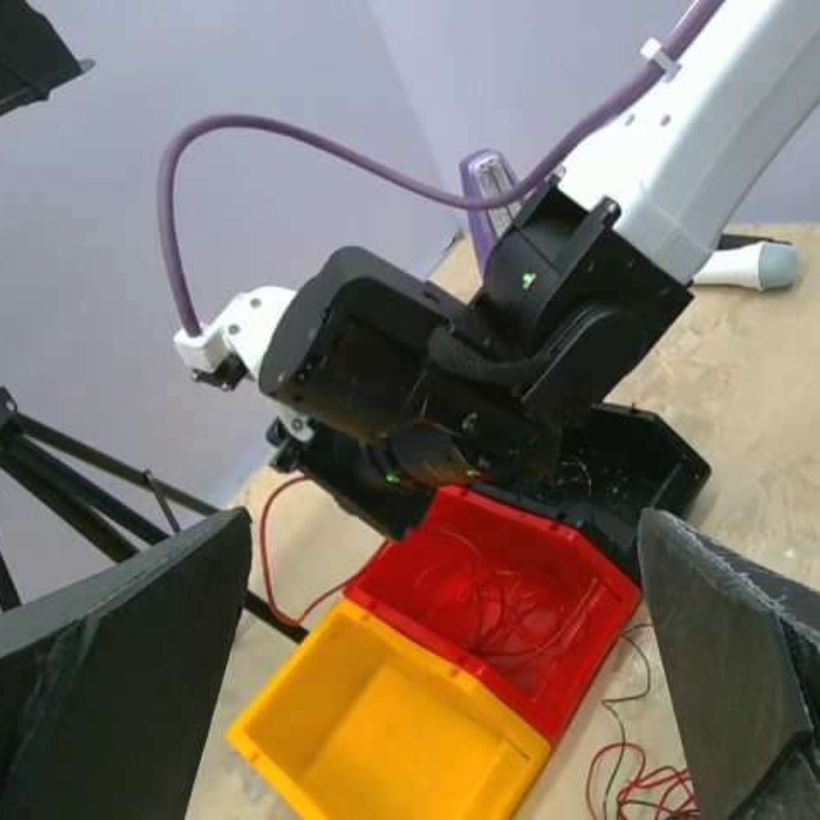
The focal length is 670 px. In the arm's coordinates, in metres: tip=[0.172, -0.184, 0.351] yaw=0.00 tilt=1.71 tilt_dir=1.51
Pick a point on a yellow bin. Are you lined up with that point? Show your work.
Yellow bin: pixel (368, 730)
Where the gripper would land if it went straight down: below the picture
Error right in the picture ≈ -0.202 m
Error up in the picture ≈ 0.134 m
Picture right, in the arm's axes = (cos(yaw), sin(yaw)) = (cos(0.00), sin(0.00)) = (1.000, 0.000)
Picture up, in the arm's axes = (-sin(yaw), cos(yaw)) = (0.000, 1.000)
Move = error right · picture right + error up · picture up = -0.202 · (1.000, 0.000) + 0.134 · (0.000, 1.000) = (-0.202, 0.134) m
Goal = tip + move = (0.172, -0.184) + (-0.202, 0.134) = (-0.030, -0.050) m
Distance to move = √((-0.202)² + 0.134²) = 0.242 m
Lined up (within 0.02 m)? 0.242 ≥ 0.02, so no
